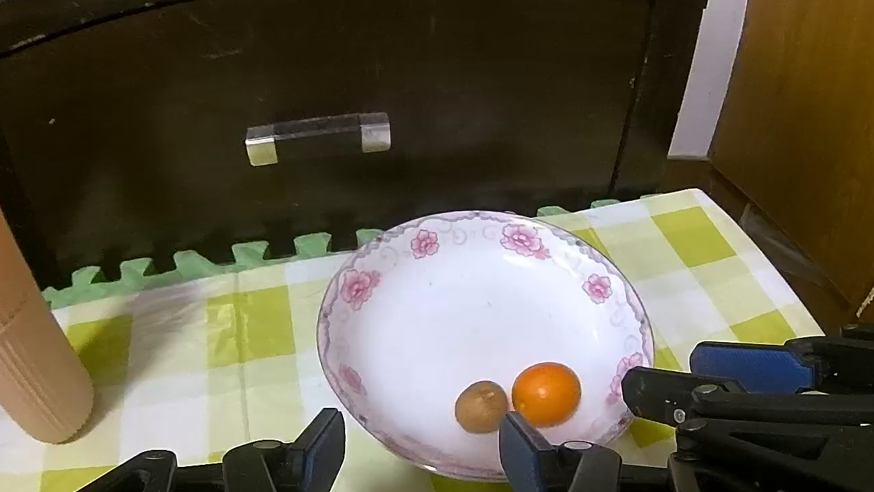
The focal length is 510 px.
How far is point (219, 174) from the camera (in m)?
0.312
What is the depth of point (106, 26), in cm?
22.1
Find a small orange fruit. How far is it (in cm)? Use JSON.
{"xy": [545, 390], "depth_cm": 23.7}
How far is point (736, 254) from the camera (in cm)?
34.9
